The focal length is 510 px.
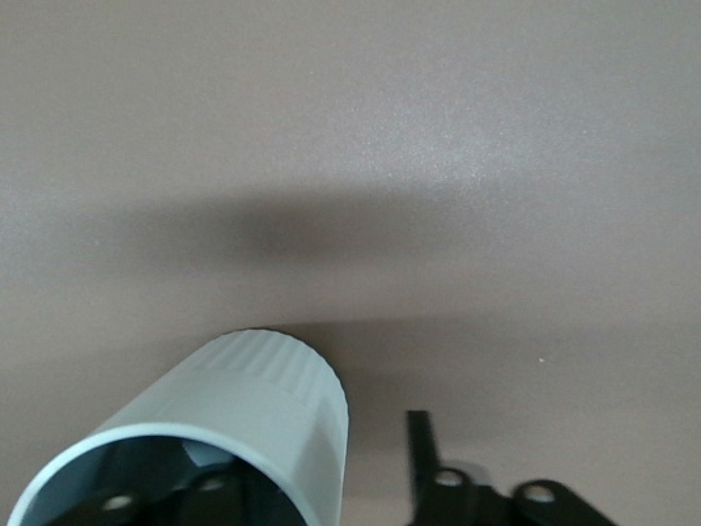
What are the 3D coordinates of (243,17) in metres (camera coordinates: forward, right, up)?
(0.201, -0.042, 0.098)

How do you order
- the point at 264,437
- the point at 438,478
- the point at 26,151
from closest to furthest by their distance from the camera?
the point at 438,478 < the point at 264,437 < the point at 26,151

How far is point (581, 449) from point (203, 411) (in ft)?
0.544

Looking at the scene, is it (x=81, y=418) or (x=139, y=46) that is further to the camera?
(x=81, y=418)

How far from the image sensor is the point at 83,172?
215 millimetres

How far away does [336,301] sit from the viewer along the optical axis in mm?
215

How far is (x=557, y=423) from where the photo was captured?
21.6 centimetres

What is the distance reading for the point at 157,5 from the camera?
0.665 ft

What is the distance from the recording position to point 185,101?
0.681ft

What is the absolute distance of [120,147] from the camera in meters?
0.212

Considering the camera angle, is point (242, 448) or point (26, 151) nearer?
point (242, 448)

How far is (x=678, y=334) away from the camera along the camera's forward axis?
0.678ft

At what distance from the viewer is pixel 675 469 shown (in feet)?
0.705

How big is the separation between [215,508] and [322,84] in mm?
157

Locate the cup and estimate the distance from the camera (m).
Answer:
[255,395], 0.155 m

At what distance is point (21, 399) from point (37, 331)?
0.107 ft

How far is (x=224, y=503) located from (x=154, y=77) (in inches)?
6.60

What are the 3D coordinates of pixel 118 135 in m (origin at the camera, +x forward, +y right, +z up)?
(0.211, -0.095, 0.053)
